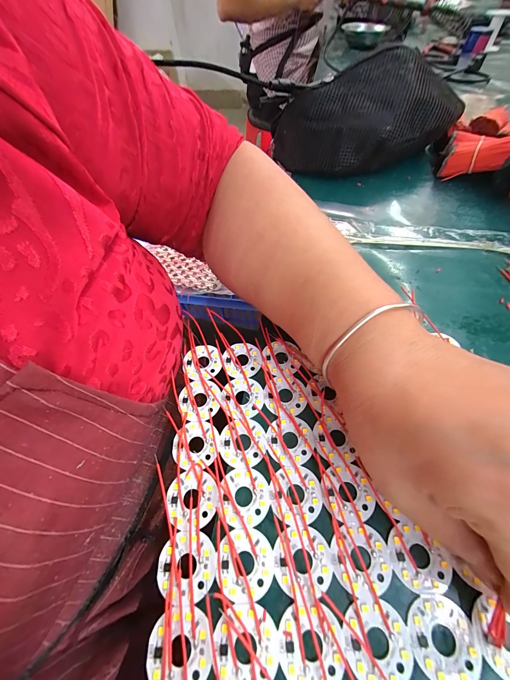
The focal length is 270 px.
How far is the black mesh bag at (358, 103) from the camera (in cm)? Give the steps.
Opposite edges: (279, 163), (443, 78)
Real size ≈ 23.2 cm
Size in the image = sqrt((443 - 279)^2 + (163 - 78)^2) = 185 px
Distance = focal length * real size / size in the image = 270 * 23.2 / 185 = 33.9 cm
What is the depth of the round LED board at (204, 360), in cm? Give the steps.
Opposite edges: (183, 362), (221, 362)
Real size ≈ 3.0 cm
Size in the image = 221 - 183 = 38 px
Distance = focal length * real size / size in the image = 270 * 3.0 / 38 = 21.3 cm
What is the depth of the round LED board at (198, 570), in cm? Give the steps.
Opposite edges: (185, 532), (185, 605)
Real size ≈ 3.9 cm
Size in the image = 605 - 532 = 73 px
Distance = focal length * real size / size in the image = 270 * 3.9 / 73 = 14.4 cm
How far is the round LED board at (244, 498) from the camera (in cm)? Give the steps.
Opposite edges: (251, 468), (251, 527)
Real size ≈ 3.5 cm
Size in the image = 527 - 468 = 59 px
Distance = focal length * real size / size in the image = 270 * 3.5 / 59 = 16.0 cm
